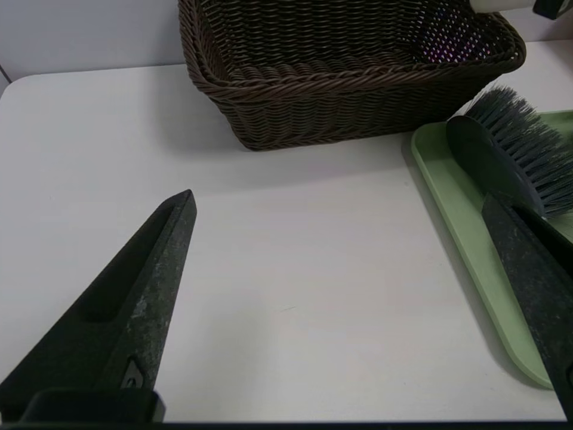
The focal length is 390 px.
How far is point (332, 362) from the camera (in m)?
0.269
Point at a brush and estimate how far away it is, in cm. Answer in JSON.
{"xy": [511, 151], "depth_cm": 33.9}
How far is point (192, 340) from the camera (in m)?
0.275
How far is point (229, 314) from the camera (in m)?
0.287
